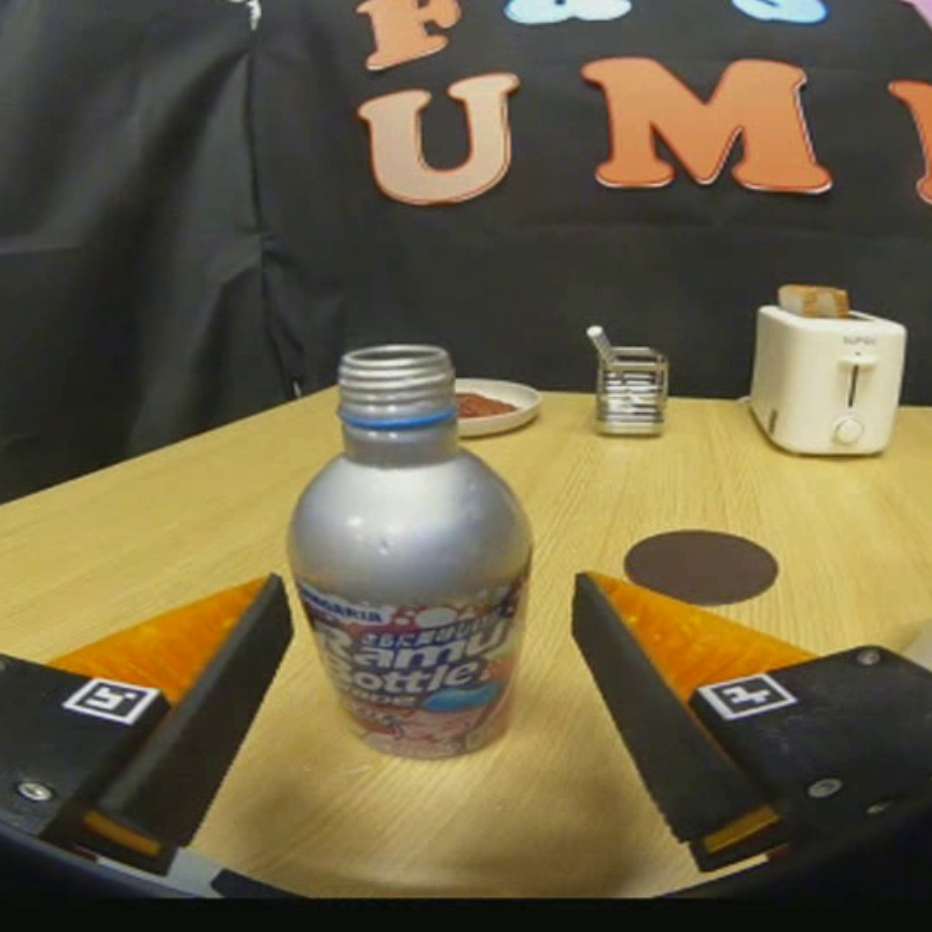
The photo places the bottle at a depth of 14.2 cm.
The real width of the bottle is roughly 7.0 cm.
